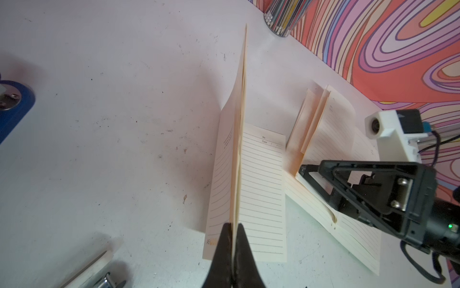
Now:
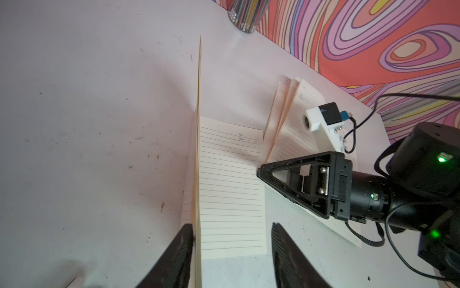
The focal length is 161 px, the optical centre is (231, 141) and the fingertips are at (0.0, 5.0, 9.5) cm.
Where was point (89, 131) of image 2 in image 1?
[127, 118]
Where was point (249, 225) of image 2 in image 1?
[271, 230]
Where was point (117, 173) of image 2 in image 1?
[148, 161]
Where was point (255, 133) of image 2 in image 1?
[279, 138]
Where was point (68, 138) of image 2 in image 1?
[110, 123]
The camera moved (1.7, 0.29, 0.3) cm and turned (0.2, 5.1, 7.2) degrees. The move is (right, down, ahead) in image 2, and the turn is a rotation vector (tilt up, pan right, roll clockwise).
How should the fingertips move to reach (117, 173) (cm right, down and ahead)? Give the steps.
Match in image 1: (148, 161)
Lens distortion: small
With the camera's turn undone = (148, 161) rotated by (-0.2, -5.1, -7.2) degrees = (132, 174)
Parallax in x = 132 - 117 = 15 px
Pixels from centre = 132 - 231 = -99 px
Depth = (focal length * move right - pixels from centre * move ahead) / parallax = (161 * 1.7 - (-99) * 0.3) / 15 = (273.7 - (-29.7)) / 15 = 303.4 / 15 = 20.2 cm
Right of the camera ≈ -14.2 cm
Down from the camera ≈ 3.8 cm
Offset = (right, down, depth) - fingertips = (-14.2, 3.8, 20.2) - (0.0, 5.0, 9.5) = (-14.2, -1.2, 10.7) cm
Between the fingers? no
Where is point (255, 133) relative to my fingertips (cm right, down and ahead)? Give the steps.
Match in image 1: (279, 138)
Lens distortion: small
With the camera's turn undone = (279, 138) rotated by (-0.2, -5.1, -7.2) degrees = (263, 134)
Parallax in x = 263 - 255 = 8 px, too small to triangulate
Estimated depth ≈ 32.5 cm
Right of the camera ≈ 5.0 cm
Down from the camera ≈ -1.6 cm
Offset = (right, down, depth) - fingertips = (5.0, -1.6, 32.5) - (0.0, 5.0, 9.5) = (5.0, -6.6, 23.0) cm
Between the fingers? no
